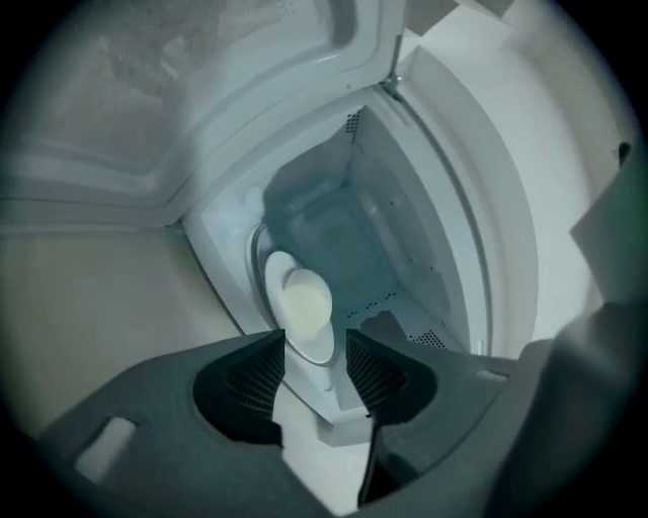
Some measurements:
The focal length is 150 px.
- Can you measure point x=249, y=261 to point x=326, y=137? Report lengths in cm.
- 14.6 cm
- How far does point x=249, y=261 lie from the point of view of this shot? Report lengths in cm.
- 15.6 cm
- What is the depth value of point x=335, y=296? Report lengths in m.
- 0.382 m
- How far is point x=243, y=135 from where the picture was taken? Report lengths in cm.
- 7.9 cm
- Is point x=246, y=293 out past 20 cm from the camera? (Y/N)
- N
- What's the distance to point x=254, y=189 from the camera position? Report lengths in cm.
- 17.3 cm
